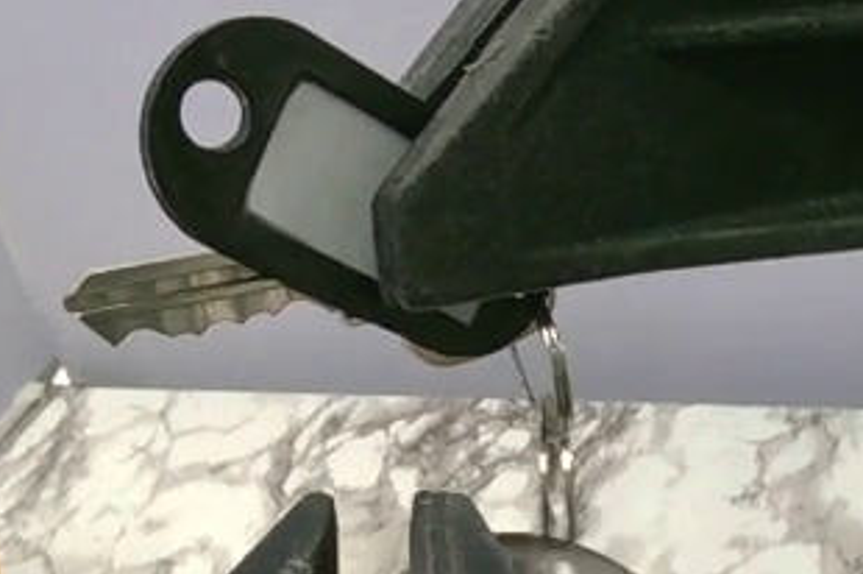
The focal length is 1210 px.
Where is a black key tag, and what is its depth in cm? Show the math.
Location: (288, 174)
Edges: (300, 292), (401, 90)
Size in pixels = √((401 − 300)² + (292 − 90)²) = 226 px
True size ≈ 2.3 cm
Distance from the camera = focal length × true size / size in pixels = 1210 × 2.3 / 226 = 12.3 cm
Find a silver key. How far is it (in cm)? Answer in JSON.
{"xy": [173, 288], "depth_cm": 12.2}
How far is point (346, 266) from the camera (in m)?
0.126
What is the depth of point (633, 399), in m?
0.814
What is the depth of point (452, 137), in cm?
11.7
